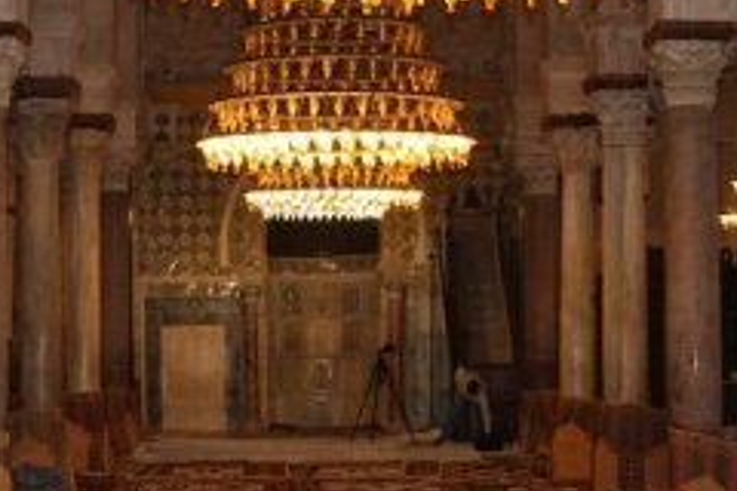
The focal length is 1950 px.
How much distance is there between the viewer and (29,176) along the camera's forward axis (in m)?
13.9

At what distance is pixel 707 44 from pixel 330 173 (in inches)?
183

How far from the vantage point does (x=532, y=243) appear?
63.4 feet

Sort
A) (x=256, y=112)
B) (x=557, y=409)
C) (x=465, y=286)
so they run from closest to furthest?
(x=256, y=112)
(x=557, y=409)
(x=465, y=286)

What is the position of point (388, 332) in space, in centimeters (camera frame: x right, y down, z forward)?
(22, 97, 2160)

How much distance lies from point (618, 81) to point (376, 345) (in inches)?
309

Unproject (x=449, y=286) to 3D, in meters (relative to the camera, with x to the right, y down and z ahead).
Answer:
(0.87, 0.45, 21.27)

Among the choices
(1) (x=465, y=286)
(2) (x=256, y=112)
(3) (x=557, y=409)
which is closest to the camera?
(2) (x=256, y=112)

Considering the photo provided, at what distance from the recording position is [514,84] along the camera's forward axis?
20.3 meters

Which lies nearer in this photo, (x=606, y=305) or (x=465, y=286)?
(x=606, y=305)

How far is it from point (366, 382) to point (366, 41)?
8.82 m

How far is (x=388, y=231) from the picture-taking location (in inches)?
853

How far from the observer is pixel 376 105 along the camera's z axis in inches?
522

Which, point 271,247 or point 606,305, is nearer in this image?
point 606,305

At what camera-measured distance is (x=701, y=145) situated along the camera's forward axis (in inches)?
472

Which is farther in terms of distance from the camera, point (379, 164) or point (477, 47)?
point (477, 47)

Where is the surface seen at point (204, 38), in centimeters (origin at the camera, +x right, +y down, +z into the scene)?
(-177, -223, 2108)

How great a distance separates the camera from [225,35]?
831 inches

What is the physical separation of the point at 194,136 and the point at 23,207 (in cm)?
775

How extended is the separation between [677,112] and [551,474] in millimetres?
5181

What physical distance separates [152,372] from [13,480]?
9.91 m

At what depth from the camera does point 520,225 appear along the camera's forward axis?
67.2ft

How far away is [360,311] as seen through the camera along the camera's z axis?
21.7 m
